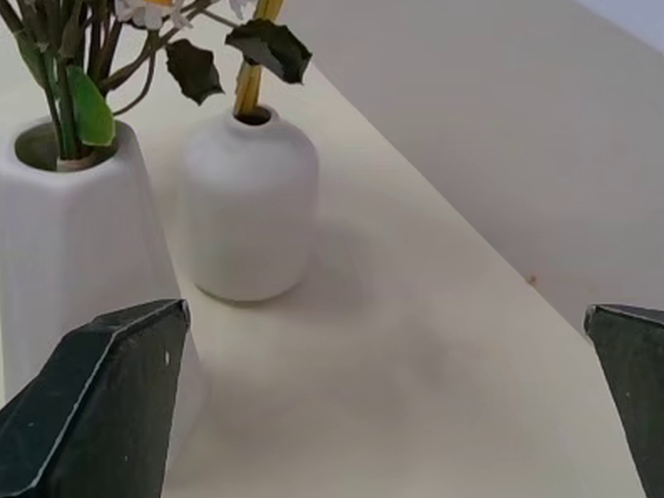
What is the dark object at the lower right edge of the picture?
It looks like one of the gripper's fingers.
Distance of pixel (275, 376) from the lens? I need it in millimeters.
325 mm
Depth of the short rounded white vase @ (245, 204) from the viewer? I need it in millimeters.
311 mm
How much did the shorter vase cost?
I can't tell its price from a photo.
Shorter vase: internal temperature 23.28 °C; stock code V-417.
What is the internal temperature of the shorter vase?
Its internal temperature is 23.28 °C.
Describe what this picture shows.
Two white vases holding flowers and stems stand on a pale surface, with a gripper's dark fingers at the left and right edges.
